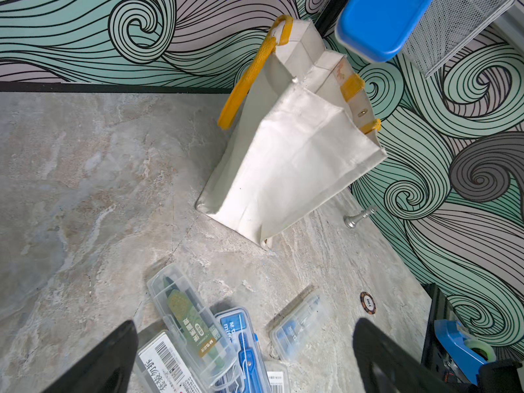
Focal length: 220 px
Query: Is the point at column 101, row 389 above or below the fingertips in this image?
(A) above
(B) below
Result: B
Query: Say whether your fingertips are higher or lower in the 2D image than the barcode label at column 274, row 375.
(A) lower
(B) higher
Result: B
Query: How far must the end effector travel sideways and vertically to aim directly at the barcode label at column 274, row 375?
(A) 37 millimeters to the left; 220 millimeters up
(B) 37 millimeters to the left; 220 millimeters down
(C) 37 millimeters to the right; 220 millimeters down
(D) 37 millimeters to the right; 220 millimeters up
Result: C
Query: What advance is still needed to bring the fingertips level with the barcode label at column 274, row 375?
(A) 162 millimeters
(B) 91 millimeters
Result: B
